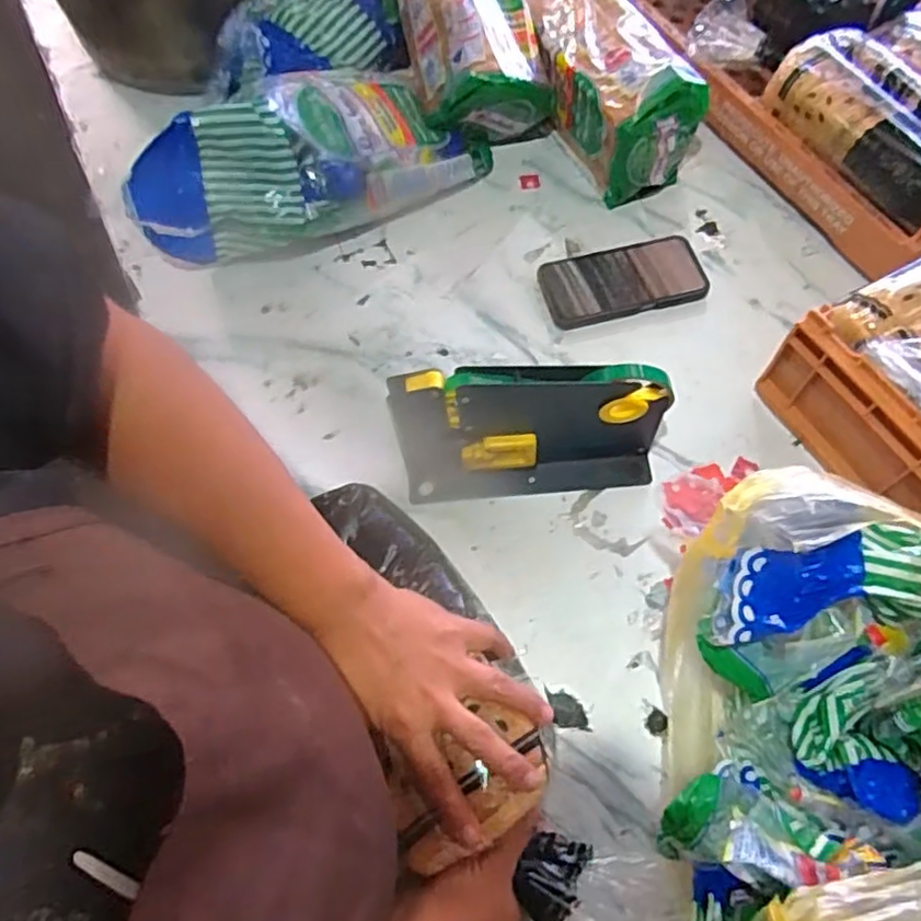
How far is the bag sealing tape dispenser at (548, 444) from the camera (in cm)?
57.6
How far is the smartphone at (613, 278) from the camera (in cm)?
73.1
